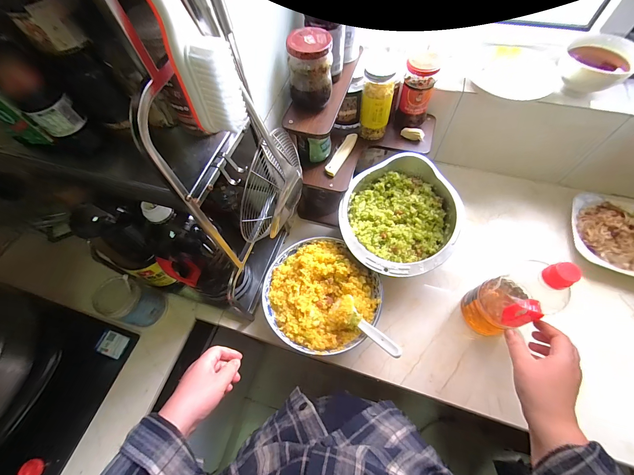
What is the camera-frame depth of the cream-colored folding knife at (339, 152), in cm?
57.5
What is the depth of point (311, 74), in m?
0.40
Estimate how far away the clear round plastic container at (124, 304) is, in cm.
53.1
